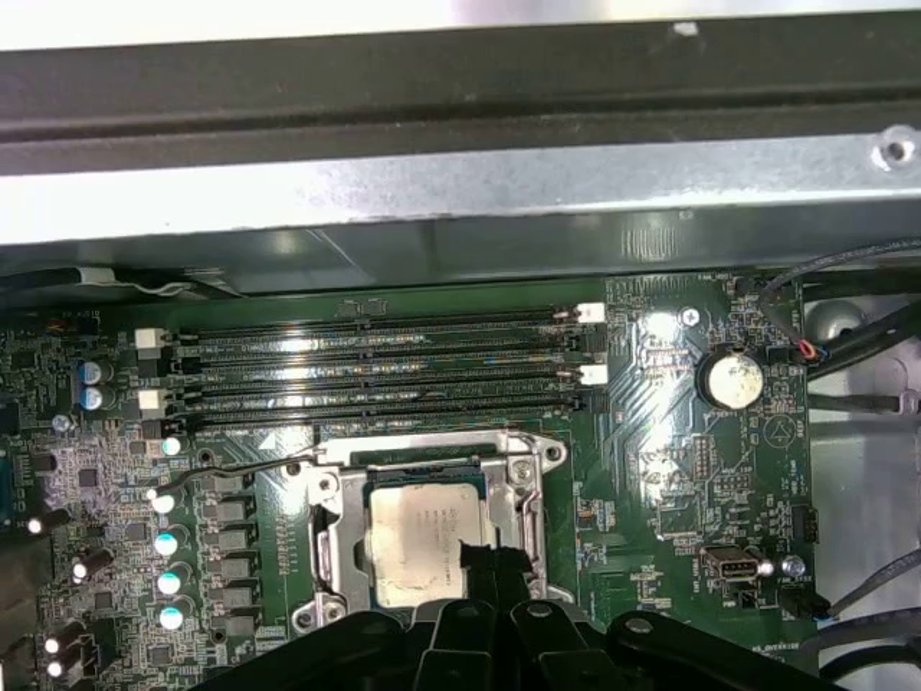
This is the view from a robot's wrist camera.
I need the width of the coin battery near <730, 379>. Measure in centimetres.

2.4

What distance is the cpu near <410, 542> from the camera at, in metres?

0.202

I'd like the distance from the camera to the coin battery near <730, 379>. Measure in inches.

8.1

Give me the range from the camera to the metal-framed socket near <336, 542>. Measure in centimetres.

20.3

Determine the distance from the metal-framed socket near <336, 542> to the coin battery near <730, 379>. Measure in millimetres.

154

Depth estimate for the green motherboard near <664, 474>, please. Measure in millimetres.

212

